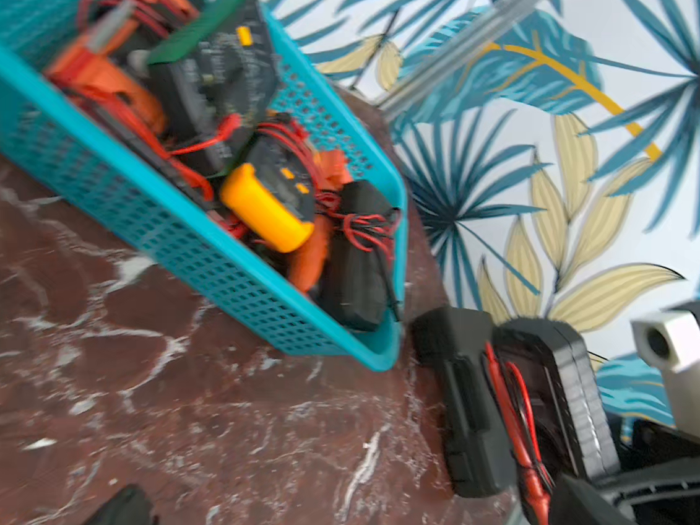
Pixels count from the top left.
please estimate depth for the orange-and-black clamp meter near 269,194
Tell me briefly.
About 30.0 centimetres.
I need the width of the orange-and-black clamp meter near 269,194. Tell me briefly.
Roughly 7.0 centimetres.
